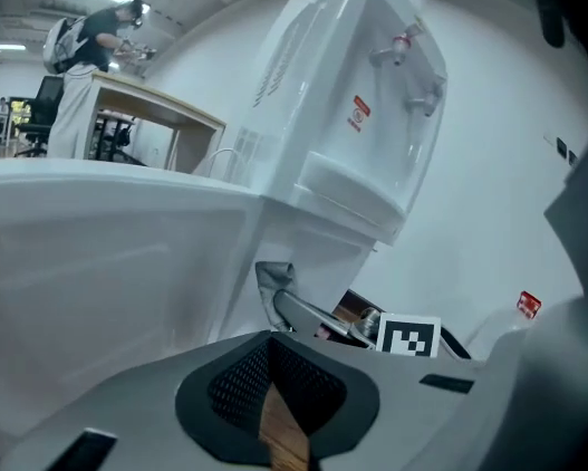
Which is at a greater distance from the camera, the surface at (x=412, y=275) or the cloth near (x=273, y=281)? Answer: The surface at (x=412, y=275)
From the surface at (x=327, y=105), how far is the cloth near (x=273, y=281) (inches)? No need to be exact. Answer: 9in
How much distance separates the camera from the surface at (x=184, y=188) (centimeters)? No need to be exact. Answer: 9cm
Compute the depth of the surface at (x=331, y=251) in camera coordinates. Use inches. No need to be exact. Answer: 13in
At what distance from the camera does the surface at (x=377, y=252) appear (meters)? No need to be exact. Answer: 0.76m
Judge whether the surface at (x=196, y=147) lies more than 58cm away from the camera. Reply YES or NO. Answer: YES
